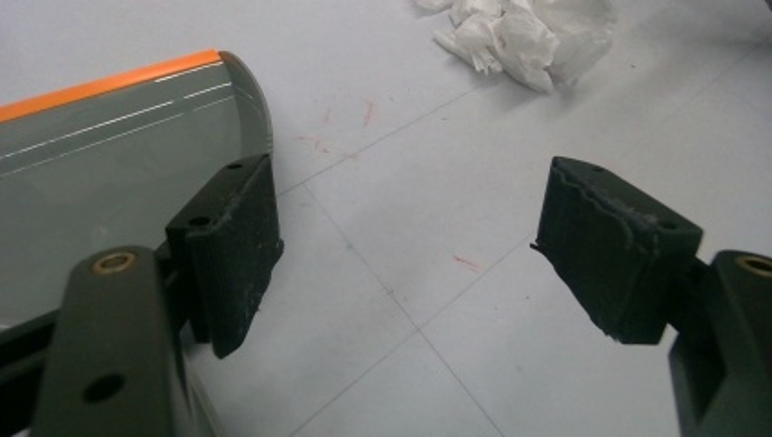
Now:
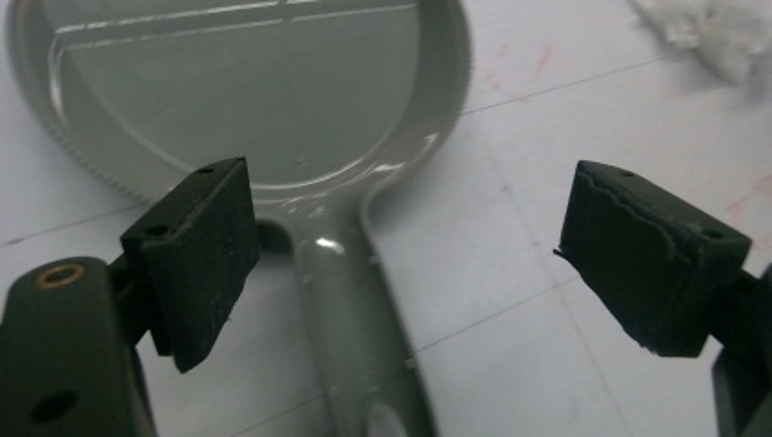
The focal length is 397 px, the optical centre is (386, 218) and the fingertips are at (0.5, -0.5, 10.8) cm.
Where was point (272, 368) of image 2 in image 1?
out of view
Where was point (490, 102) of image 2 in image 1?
[322, 167]
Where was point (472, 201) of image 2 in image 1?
[317, 268]
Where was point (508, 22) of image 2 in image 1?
[328, 89]
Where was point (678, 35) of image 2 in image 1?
[484, 64]
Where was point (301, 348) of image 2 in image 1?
out of view
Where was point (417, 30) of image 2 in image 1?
[238, 118]
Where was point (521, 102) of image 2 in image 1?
[353, 159]
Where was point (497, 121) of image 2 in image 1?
[332, 182]
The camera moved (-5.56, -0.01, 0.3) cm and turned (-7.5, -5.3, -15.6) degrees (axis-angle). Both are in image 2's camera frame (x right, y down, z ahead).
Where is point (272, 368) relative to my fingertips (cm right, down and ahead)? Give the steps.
Match in image 1: out of view, so can't triangulate
Depth by eye ≈ 14.4 cm
Right of the camera = (x − centre x) × depth / focal length = (272 − 386) × 14.4 / 397 = -4.1 cm
Down from the camera = (y − centre y) × depth / focal length = (368 − 218) × 14.4 / 397 = 5.4 cm
Offset = (right, down, depth) − fingertips = (-4.1, 5.4, 14.4) − (0.5, -0.5, 10.8) = (-4.6, 5.9, 3.6) cm
Between the fingers? no
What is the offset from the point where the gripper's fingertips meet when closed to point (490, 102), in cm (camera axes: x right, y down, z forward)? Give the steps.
Match in image 1: (322, 167)
Lens distortion: small
Without the rotation = (322, 167) rotated by (7.5, 5.3, 15.6) degrees = (381, 103)
Shift in x = 381 − 490 = -109 px
Pixels from centre = 381 − 386 = -5 px
Depth = (focal length × move right − pixels from centre × move ahead) / shift = (397 × (-5.56) − (-5) × 0.3) / (-109) = (-2207.32 − (-1.5)) / (-109) = -2205.82 / (-109) = 20.2 cm
Right of the camera = (x − centre x) × depth / focal length = (490 − 386) × 20.2 / 397 = 5.3 cm
Down from the camera = (y − centre y) × depth / focal length = (102 − 218) × 20.2 / 397 = -5.9 cm
Offset = (right, down, depth) − fingertips = (5.3, -5.9, 20.2) − (0.5, -0.5, 10.8) = (4.8, -5.4, 9.4) cm
Between the fingers? no
